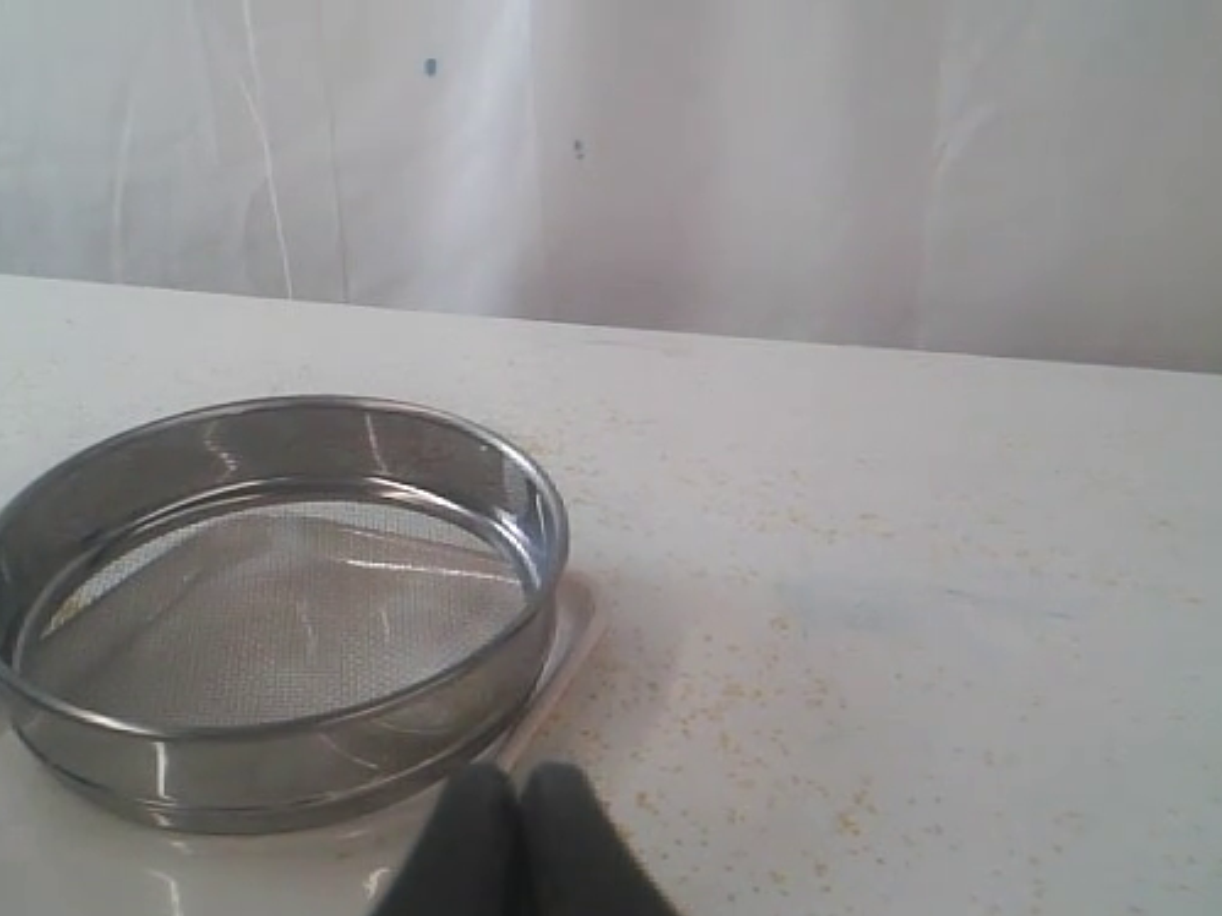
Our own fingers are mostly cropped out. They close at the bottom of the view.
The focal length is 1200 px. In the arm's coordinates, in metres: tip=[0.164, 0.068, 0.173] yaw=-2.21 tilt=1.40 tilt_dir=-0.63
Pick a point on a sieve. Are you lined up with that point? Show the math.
Sieve: pixel (260, 613)
Going straight down, the gripper lands: below the image
Offset right in the image ≈ -0.095 m
Offset up in the image ≈ 0.312 m
Image right, in the arm's axes = (cos(yaw), sin(yaw)) = (cos(-2.21), sin(-2.21)) = (-0.597, -0.803)
Image up, in the arm's axes = (-sin(yaw), cos(yaw)) = (0.803, -0.597)
Move = offset right × image right + offset up × image up = -0.095 × (-0.597, -0.803) + 0.312 × (0.803, -0.597) = (0.307, -0.110) m
Target = tip + move = (0.164, 0.068) + (0.307, -0.110) = (0.471, -0.042) m
Length of the move = √(0.307² + (-0.110)²) = 0.326 m
Lined up (within 0.02 m)? 0.326 ≥ 0.02, so no
